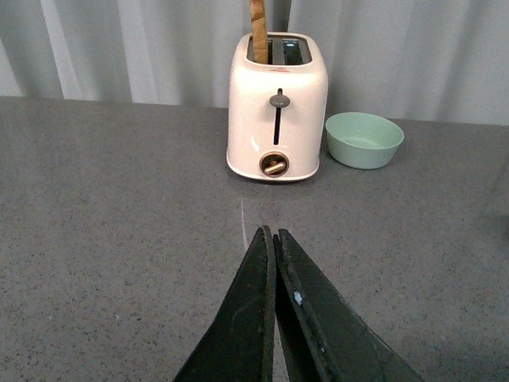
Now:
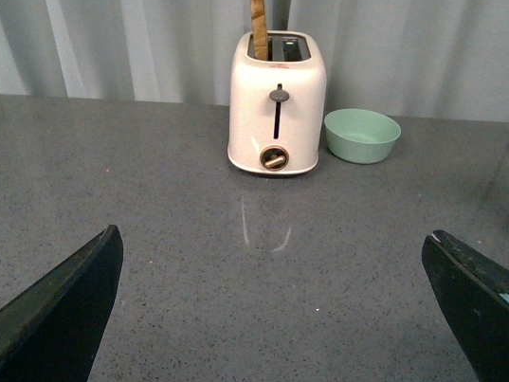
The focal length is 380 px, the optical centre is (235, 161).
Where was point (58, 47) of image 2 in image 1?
[53, 48]
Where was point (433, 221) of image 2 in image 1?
[437, 230]
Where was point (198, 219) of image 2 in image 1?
[196, 228]
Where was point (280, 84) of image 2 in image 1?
[280, 89]
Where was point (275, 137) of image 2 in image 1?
[275, 143]
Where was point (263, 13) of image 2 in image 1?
[262, 15]
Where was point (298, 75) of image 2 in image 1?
[298, 79]
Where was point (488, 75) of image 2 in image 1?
[492, 78]
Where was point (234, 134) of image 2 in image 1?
[233, 139]
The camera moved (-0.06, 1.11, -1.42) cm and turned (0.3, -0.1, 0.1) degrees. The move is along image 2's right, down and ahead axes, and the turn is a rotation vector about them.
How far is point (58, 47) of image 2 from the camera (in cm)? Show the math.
Same point in image 1: (53, 48)
Lens distortion: small
With the camera's turn undone = (53, 48) rotated by (-0.3, 0.1, -0.1) degrees = (54, 51)
Disparity in x = 54 - 58 = -4 px, too small to triangulate
Depth by eye ≈ 73.5 cm
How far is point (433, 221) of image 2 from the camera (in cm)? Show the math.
Same point in image 1: (437, 230)
Lens distortion: small
With the camera's turn undone = (437, 230) rotated by (-0.3, 0.1, -0.1) degrees = (438, 232)
Disparity in y = 232 - 221 = 11 px
Pixels from centre = 232 - 161 = 71 px
Depth = (focal length · move down - pixels from centre · move ahead) / disparity = (380 · 1.11 - 71 · (-1.42)) / 11 = (421.8 - (-100.82)) / 11 = 522.62 / 11 = 47.5 cm
